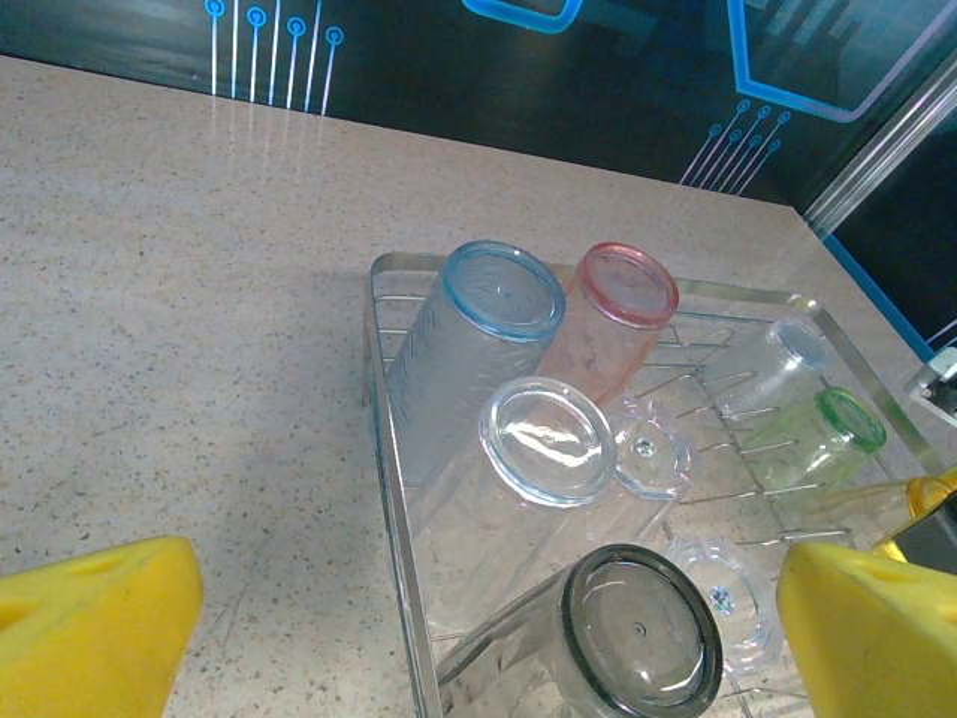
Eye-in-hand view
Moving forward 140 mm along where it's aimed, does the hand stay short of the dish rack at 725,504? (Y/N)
Y
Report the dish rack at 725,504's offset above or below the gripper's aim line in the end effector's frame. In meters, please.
The up/down offset of the dish rack at 725,504 from the tool axis, in the gripper's frame, is 0.248 m down.
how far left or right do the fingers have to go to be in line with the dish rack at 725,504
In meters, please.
Roughly 0.195 m right for the dish rack at 725,504.
